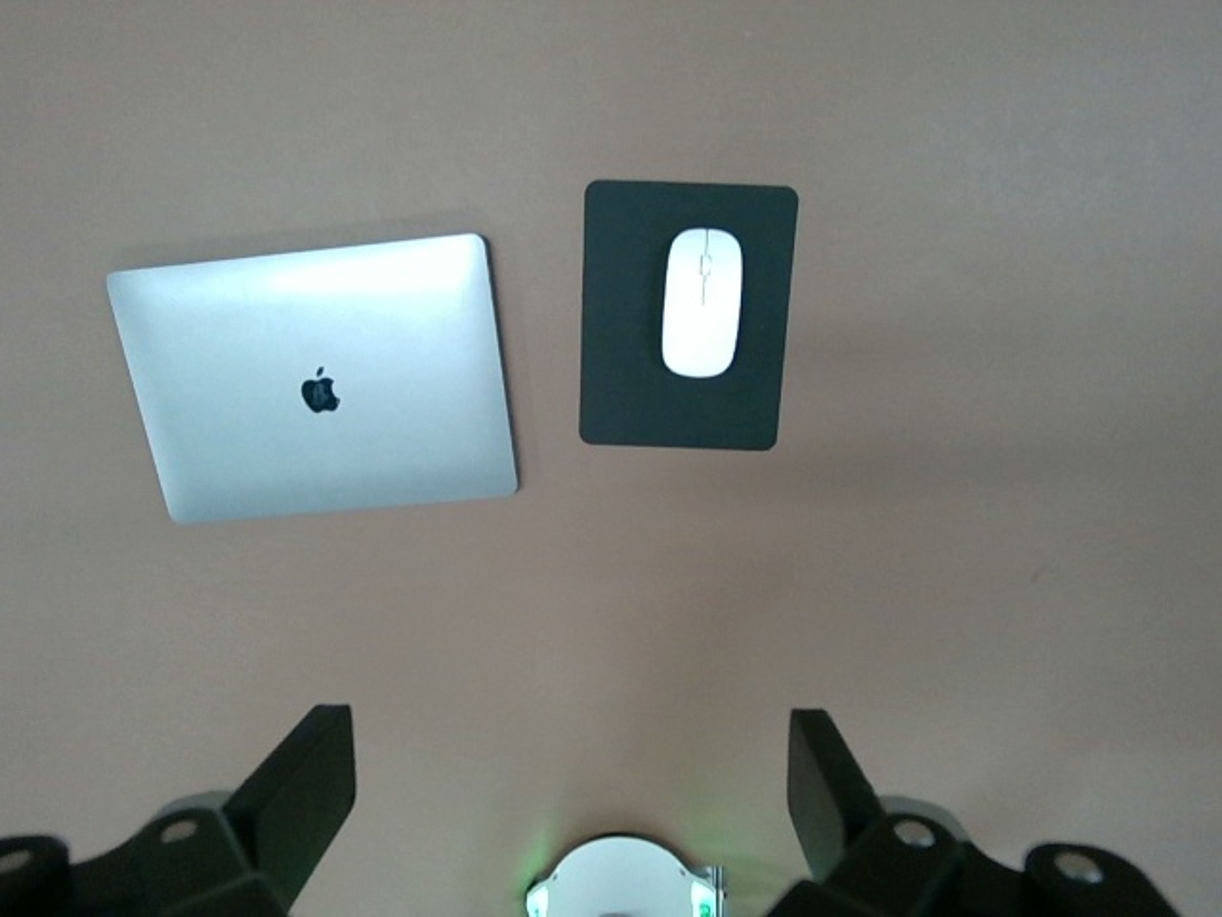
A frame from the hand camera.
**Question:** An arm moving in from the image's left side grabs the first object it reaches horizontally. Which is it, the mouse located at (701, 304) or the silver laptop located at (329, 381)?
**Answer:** The silver laptop.

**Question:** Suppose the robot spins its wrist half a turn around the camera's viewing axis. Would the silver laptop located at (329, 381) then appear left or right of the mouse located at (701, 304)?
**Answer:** Right.

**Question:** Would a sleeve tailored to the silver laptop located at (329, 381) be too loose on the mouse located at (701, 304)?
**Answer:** Yes.

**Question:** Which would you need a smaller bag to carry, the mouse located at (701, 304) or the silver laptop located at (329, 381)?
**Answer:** The mouse.

